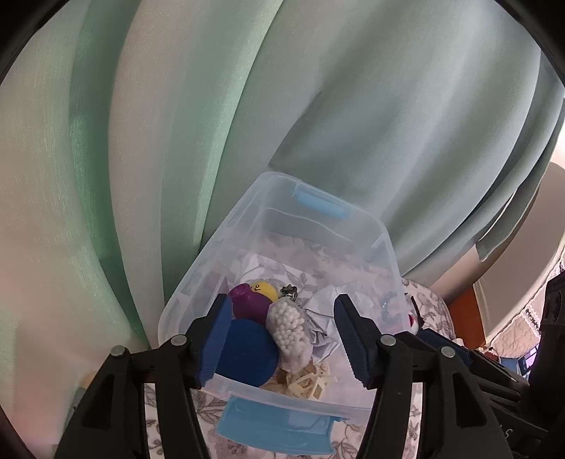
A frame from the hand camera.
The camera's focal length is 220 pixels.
Operator: I'd like to know the distance between point 103,208 and the point at 263,288. (in centimetres) Tell me briefly.
Robot: 24.4 cm
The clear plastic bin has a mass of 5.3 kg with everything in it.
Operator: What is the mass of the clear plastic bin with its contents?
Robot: The clear plastic bin and its contents have a mass of 5.3 kg.
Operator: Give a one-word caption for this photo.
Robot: Storage
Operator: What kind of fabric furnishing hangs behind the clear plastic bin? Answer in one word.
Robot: Curtain
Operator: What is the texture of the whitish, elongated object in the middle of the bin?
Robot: Bumpy, covered in small knobs
Operator: Do you think the point at 247,353 or the point at 263,288 is closer to the camera? Tell me briefly.
Robot: The point at 247,353, by the look of it.
